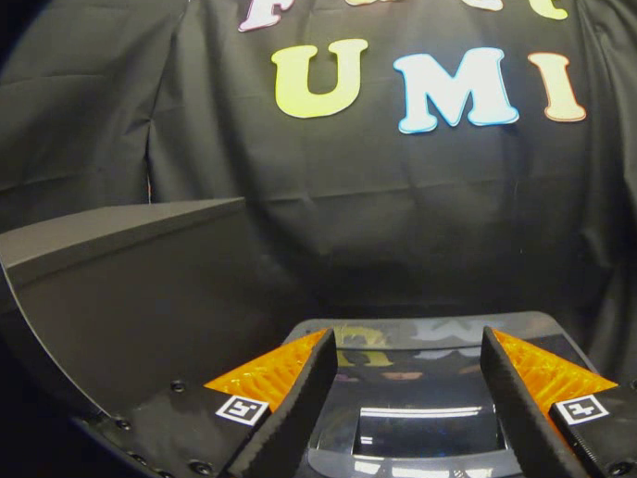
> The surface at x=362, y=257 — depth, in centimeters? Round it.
91 cm.
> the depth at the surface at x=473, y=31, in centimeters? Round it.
It's 67 cm away.
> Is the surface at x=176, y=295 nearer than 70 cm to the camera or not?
yes
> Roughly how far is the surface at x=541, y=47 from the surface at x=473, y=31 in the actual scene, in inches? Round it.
I'd say 10 in.
